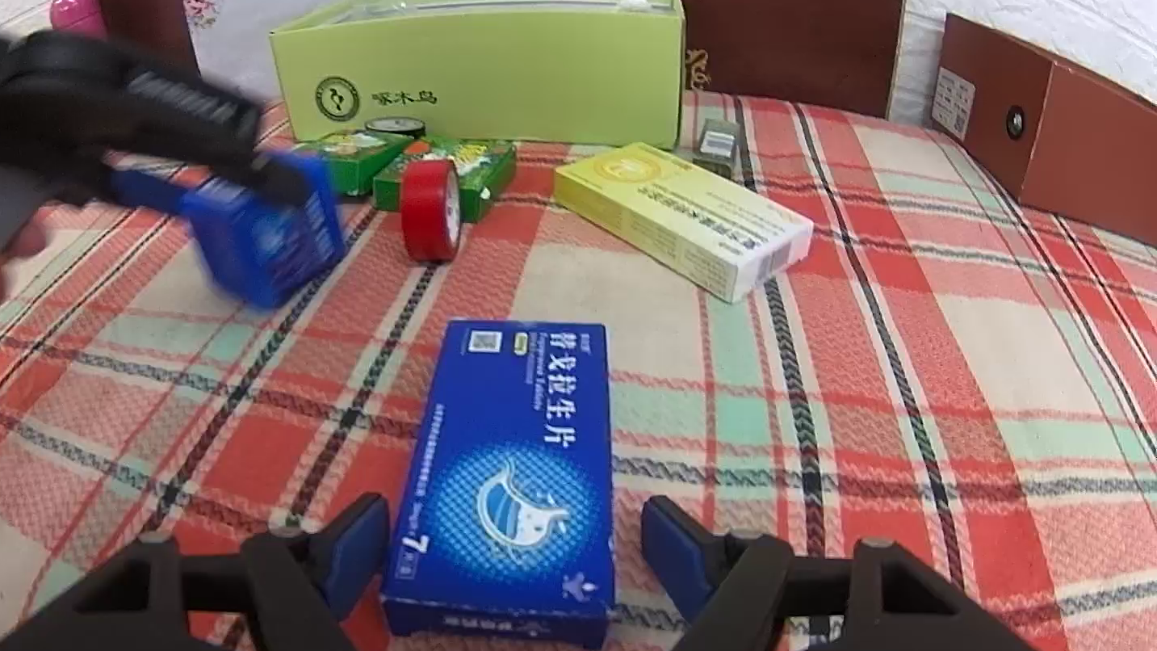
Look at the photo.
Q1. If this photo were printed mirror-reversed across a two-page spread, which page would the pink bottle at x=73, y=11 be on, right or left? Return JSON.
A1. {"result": "right"}

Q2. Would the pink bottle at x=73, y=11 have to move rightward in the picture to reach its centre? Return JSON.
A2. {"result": "yes"}

